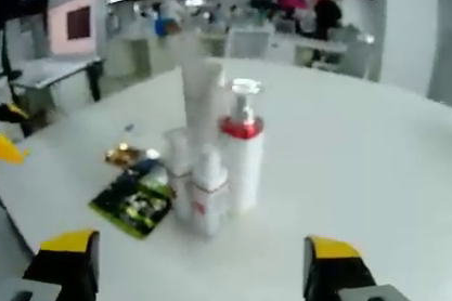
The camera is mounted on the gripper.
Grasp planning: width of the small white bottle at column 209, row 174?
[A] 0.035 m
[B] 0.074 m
A
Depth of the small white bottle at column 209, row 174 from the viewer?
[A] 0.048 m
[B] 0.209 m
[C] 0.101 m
B
